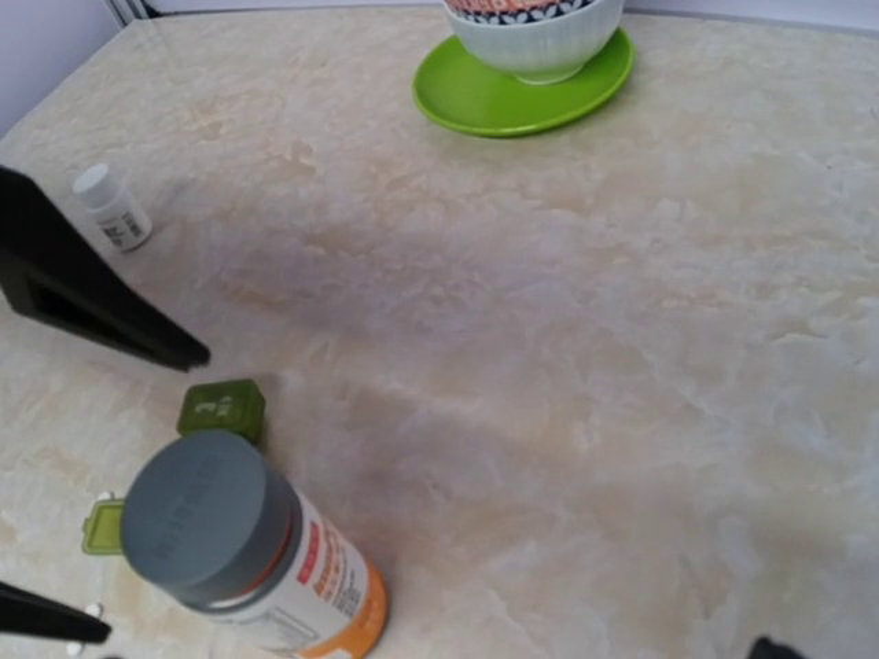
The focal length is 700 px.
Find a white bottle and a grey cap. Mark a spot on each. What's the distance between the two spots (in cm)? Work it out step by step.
White bottle: pixel (114, 209), depth ~ 44.9 cm
Grey cap: pixel (209, 514), depth ~ 19.3 cm
Difference across the image ~ 20.4 cm
Depth difference = 44.9 - 19.3 = 25.6 cm
Total distance = sqrt(difference across the image**2 + depth difference**2) = sqrt(20.4**2 + 25.6**2) = 32.7 cm
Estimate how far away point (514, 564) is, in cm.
27.0
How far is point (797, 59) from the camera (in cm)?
41.2
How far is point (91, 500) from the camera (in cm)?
34.7
